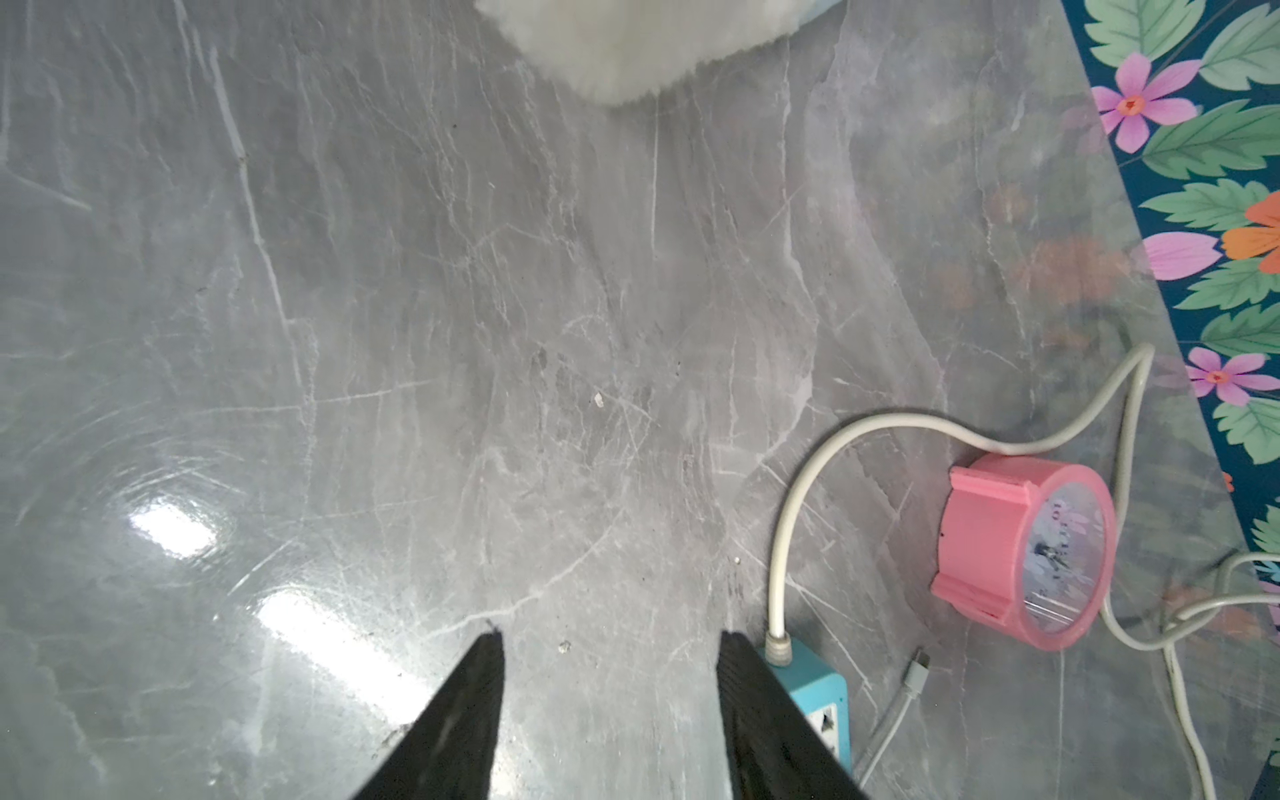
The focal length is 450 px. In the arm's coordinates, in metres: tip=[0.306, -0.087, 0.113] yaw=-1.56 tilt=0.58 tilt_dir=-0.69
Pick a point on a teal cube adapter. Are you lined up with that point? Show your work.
Teal cube adapter: pixel (820, 704)
Where the gripper would land: (526, 522)
Error right in the picture ~ 0.021 m
Error up in the picture ~ 0.006 m, ignoring height (the point only appears below the landing spot because of the viewpoint)
Picture right, in the arm's axes = (cos(yaw), sin(yaw)) = (cos(-1.56), sin(-1.56)) = (0.011, -1.000)
Picture up, in the arm's axes = (-sin(yaw), cos(yaw)) = (1.000, 0.011)
Move = error right * picture right + error up * picture up = 0.021 * (0.011, -1.000) + 0.006 * (1.000, 0.011) = (0.006, -0.021) m
Goal = tip + move = (0.306, -0.087) + (0.006, -0.021) = (0.312, -0.108) m
Length of the move = sqrt(0.006**2 + (-0.021)**2) = 0.022 m
Lined up (within 0.02 m)? 0.022 >= 0.02, so no
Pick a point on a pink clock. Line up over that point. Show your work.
Pink clock: pixel (1029, 518)
Where the gripper would land: (526, 522)
Error right in the picture ~ 0.265 m
Error up in the picture ~ -0.017 m
Picture right, in the arm's axes = (cos(yaw), sin(yaw)) = (cos(-1.56), sin(-1.56)) = (0.011, -1.000)
Picture up, in the arm's axes = (-sin(yaw), cos(yaw)) = (1.000, 0.011)
Move = error right * picture right + error up * picture up = 0.265 * (0.011, -1.000) + (-0.017) * (1.000, 0.011) = (-0.014, -0.265) m
Goal = tip + move = (0.306, -0.087) + (-0.014, -0.265) = (0.292, -0.352) m
Length of the move = sqrt((-0.014)**2 + (-0.265)**2) = 0.265 m
Lined up before the move (within 0.02 m)? 0.265 >= 0.02, so no
